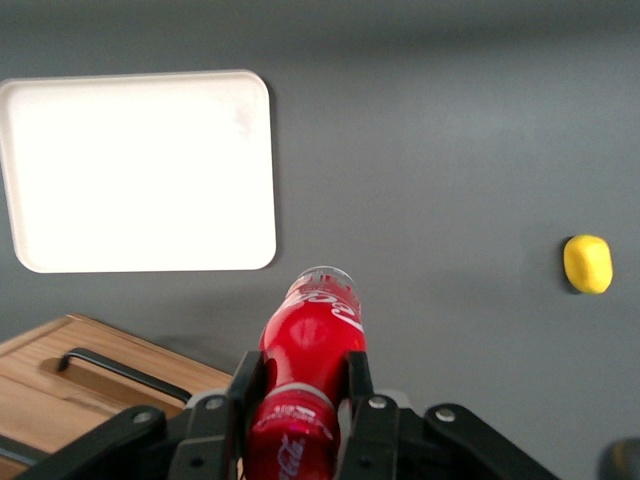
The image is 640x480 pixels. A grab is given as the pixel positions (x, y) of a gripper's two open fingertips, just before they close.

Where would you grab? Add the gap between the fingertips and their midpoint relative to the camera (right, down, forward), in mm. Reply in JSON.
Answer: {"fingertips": [[581, 231], [582, 294]], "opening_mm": 90, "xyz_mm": [356, 32, 528]}

